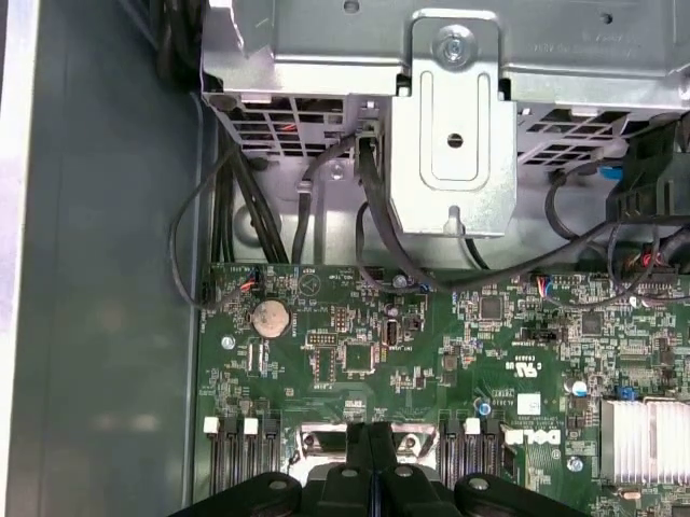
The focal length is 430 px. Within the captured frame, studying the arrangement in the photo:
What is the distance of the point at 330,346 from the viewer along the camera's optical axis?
23.9 cm

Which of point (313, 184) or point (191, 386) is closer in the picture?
point (191, 386)

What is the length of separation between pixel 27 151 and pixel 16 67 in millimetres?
21

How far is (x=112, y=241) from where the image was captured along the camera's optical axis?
150mm

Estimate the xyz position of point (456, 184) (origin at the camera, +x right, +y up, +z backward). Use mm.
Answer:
(43, 30, -162)

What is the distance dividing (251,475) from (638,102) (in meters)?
0.252

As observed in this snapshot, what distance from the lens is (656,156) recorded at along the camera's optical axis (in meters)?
0.180

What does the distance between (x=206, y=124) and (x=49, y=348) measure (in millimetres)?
158

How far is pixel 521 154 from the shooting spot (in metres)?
0.234

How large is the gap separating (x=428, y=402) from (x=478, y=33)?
0.600ft

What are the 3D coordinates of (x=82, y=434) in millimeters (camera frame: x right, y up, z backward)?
(-82, -54, -133)

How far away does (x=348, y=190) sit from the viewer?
257 millimetres

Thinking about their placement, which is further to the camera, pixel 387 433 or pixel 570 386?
pixel 570 386

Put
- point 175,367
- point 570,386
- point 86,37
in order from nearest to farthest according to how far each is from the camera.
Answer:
point 86,37 < point 175,367 < point 570,386

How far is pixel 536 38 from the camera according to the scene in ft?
0.539

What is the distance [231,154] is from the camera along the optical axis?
0.244 metres

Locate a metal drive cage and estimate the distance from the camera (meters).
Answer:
(453, 120), 0.163 meters

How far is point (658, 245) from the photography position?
0.765 ft
